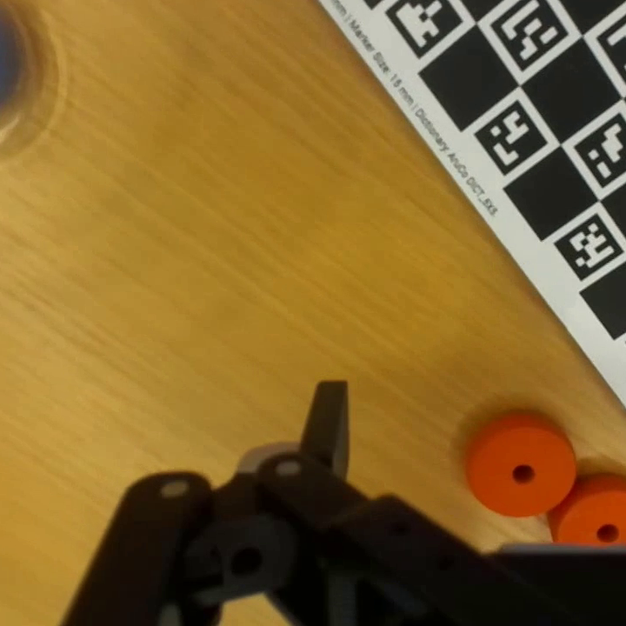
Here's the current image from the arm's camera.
- Would the orange disc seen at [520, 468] turn out narrow enough for fingers spreading to 8 centimetres?
- Yes
- Please say which way the orange disc must be moved horizontally for it to be centred in this photo.
- Left
